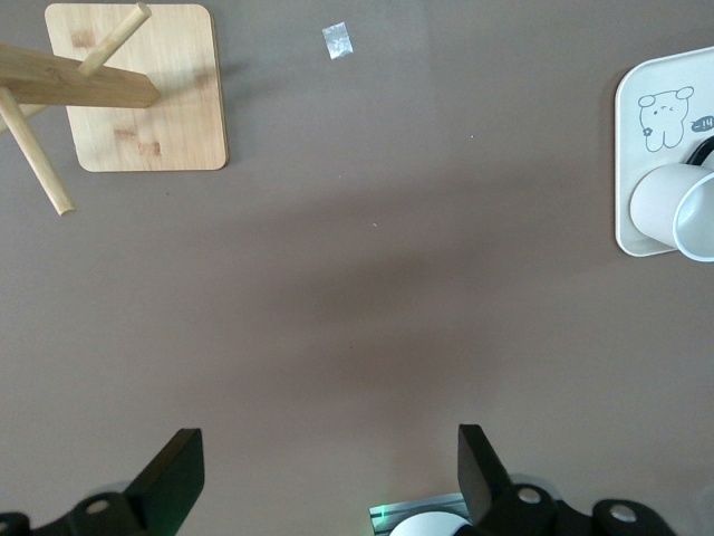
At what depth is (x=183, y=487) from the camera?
134 millimetres

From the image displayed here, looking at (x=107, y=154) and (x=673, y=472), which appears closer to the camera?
(x=107, y=154)

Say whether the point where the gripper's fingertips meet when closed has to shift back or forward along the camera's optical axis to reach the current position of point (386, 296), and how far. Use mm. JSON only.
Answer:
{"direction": "forward", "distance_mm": 375}

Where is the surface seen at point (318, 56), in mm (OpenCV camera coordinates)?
(-44, -224, 445)

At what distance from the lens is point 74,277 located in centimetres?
52.0

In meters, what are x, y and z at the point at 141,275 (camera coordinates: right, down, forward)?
(-0.266, 0.003, 0.521)

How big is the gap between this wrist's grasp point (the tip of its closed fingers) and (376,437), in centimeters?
48.2

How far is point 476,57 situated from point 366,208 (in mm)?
196

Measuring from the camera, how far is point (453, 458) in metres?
0.629

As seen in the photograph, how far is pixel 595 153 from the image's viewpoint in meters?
0.486

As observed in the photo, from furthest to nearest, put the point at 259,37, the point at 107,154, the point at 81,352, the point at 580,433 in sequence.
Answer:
the point at 580,433 > the point at 81,352 > the point at 107,154 > the point at 259,37

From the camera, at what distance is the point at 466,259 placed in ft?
1.722

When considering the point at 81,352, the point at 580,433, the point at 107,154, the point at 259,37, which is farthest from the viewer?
the point at 580,433

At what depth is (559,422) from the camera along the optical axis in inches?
24.13

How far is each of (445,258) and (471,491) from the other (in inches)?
16.03

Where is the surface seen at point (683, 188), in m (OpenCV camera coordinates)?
(0.323, -0.085, 0.429)

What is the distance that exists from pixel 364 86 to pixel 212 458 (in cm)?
53.8

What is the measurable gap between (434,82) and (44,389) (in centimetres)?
62.7

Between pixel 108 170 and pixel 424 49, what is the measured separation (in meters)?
0.365

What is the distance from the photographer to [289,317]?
0.545 meters

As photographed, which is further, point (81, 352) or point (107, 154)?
point (81, 352)

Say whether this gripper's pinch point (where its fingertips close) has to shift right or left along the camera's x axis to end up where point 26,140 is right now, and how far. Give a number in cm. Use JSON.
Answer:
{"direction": "left", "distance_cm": 18.3}

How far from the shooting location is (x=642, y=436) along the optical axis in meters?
0.626

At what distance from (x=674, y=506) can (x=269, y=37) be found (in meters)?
0.876

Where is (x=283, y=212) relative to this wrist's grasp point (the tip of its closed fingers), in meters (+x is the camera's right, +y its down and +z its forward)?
(-0.078, -0.131, 0.336)

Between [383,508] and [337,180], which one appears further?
[383,508]

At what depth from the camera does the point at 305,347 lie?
56.0 centimetres
